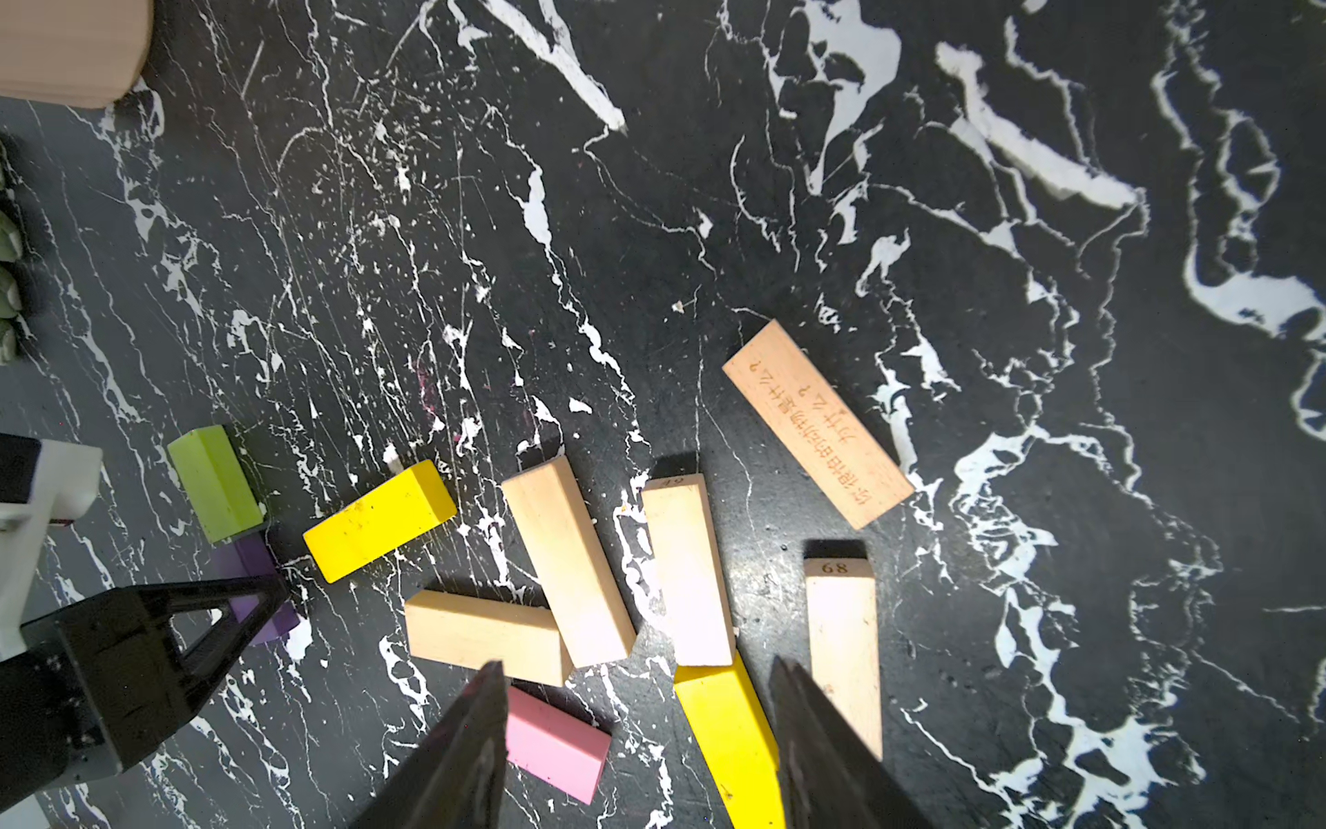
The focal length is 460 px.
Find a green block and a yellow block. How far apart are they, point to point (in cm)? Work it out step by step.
Green block: pixel (204, 459), depth: about 26.4 cm
Yellow block: pixel (407, 505), depth: about 22.9 cm
Offset in the image plane: about 13.5 cm
Depth offset = 26.4 - 22.9 = 3.5 cm
Total distance = sqrt(offset in the image plane^2 + depth offset^2) = sqrt(13.5^2 + 3.5^2) = 13.9 cm
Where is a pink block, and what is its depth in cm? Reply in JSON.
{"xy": [554, 747], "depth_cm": 23.0}
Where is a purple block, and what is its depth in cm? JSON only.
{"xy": [242, 557], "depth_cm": 27.4}
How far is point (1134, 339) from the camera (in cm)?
14.8
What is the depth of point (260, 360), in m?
0.261
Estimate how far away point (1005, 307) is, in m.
0.156
